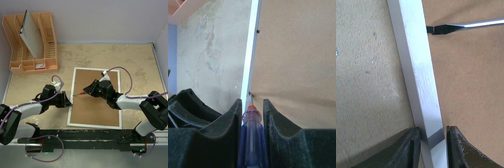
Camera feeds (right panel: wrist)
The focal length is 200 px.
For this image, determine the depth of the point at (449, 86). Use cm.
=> 15 cm
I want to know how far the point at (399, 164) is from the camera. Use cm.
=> 8 cm
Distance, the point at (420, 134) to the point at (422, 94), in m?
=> 0.03 m
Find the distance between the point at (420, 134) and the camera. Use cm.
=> 15 cm
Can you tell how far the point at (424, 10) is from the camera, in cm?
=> 13 cm
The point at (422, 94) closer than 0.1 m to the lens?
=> No
